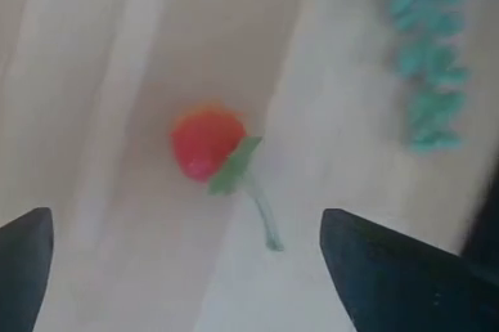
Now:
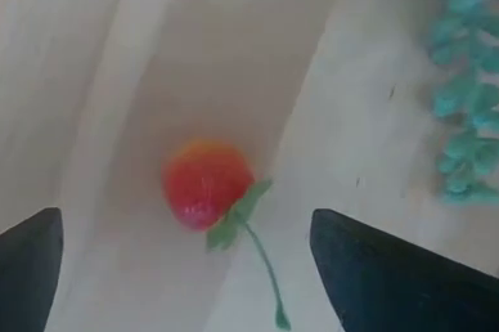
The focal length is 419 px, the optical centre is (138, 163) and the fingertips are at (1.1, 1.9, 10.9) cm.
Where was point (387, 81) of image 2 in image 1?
[356, 48]
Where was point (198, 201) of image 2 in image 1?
[200, 156]
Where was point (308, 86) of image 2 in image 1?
[289, 56]
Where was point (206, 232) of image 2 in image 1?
[208, 182]
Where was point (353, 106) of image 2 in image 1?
[328, 70]
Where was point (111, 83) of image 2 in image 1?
[122, 65]
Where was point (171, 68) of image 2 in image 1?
[172, 48]
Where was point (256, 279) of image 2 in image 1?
[254, 221]
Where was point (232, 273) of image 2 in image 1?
[233, 219]
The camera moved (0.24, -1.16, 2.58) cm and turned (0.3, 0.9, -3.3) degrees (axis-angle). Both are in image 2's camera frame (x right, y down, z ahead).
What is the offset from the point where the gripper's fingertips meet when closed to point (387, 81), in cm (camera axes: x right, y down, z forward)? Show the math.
Same point in image 1: (356, 48)
Lens distortion: small
Corrected for the turn = (356, 48) rotated by (-0.3, -0.9, 3.3) degrees = (354, 64)
Disparity in x = 354 - 387 = -33 px
Pixels from centre = 354 - 138 = 216 px
Depth = (focal length * move right - pixels from centre * move ahead) / disparity = (419 * 0.24 - 216 * 2.58) / (-33) = (100.56 - 557.28) / (-33) = -456.72 / (-33) = 13.8 cm
Right of the camera = (x - centre x) * depth / focal length = (387 - 138) * 13.8 / 419 = 8.2 cm
Down from the camera = (y - centre y) * depth / focal length = (81 - 163) * 13.8 / 419 = -2.7 cm
Offset = (right, down, depth) - fingertips = (8.2, -2.7, 13.8) - (1.1, 1.9, 10.9) = (7.1, -4.6, 2.9) cm
Would closing now pinch that exact spot? no
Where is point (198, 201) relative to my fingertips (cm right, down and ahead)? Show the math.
Same point in image 1: (200, 156)
Lens distortion: small
Corrected for the turn = (200, 156) rotated by (-0.3, -0.9, 3.3) degrees = (194, 162)
Disparity in y = 162 - 201 = -39 px
Pixels from centre = 162 - 163 = -1 px
Depth = (focal length * move down - pixels from centre * move ahead) / disparity = (419 * (-1.16) - (-1) * 2.58) / (-39) = (-486.04 - (-2.58)) / (-39) = -483.46 / (-39) = 12.4 cm
Right of the camera = (x - centre x) * depth / focal length = (198 - 138) * 12.4 / 419 = 1.8 cm
Down from the camera = (y - centre y) * depth / focal length = (201 - 163) * 12.4 / 419 = 1.1 cm
Offset = (right, down, depth) - fingertips = (1.8, 1.1, 12.4) - (1.1, 1.9, 10.9) = (0.7, -0.8, 1.5) cm
Would closing now pinch that exact spot? no
